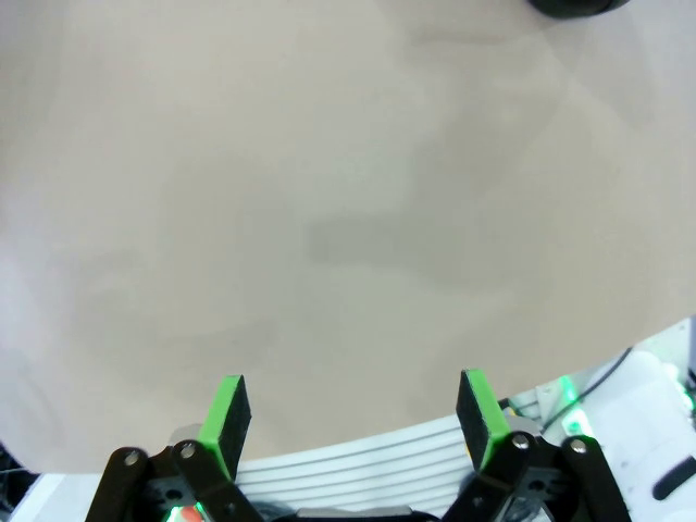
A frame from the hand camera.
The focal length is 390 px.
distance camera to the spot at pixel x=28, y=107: 24.6 centimeters
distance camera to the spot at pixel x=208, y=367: 32.2 centimeters
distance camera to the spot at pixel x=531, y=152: 22.7 centimeters
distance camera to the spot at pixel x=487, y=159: 23.2 centimeters
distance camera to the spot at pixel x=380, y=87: 22.3 centimeters
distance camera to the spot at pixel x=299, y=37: 21.5 centimeters
